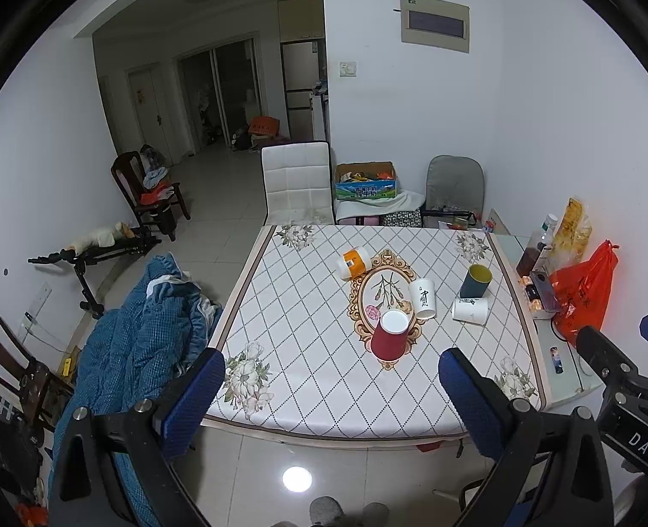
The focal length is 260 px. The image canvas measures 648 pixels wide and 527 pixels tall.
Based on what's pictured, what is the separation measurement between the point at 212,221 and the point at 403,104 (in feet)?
6.54

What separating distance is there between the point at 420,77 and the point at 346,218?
3.014 feet

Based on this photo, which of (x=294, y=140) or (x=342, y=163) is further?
(x=294, y=140)

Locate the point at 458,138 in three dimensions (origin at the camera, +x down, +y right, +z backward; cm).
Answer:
(-74.4, 78.3, -125.6)

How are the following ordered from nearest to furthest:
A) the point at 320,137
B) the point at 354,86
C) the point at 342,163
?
1. the point at 354,86
2. the point at 342,163
3. the point at 320,137

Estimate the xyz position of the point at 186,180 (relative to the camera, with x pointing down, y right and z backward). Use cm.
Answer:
(-122.7, -201.1, -330.4)

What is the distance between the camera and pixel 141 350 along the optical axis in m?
0.83

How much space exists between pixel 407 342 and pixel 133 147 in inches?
168.79

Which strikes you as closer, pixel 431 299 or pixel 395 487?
pixel 431 299

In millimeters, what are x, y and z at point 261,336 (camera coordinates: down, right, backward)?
(179, -155, -616)

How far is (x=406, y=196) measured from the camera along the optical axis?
139.2 cm

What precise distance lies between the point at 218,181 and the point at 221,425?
317.3cm

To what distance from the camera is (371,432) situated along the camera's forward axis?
1.433 feet

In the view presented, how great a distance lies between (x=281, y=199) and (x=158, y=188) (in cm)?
137.2

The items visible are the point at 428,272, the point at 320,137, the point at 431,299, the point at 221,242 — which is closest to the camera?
the point at 431,299

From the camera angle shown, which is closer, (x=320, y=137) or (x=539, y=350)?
(x=539, y=350)

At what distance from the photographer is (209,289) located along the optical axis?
1.73 meters

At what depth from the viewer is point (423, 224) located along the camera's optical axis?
1435 mm

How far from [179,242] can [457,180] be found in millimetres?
2334

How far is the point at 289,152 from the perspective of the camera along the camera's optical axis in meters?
1.37

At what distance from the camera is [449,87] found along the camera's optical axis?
1.06 m

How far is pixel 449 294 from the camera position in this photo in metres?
0.67

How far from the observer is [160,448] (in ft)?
0.17
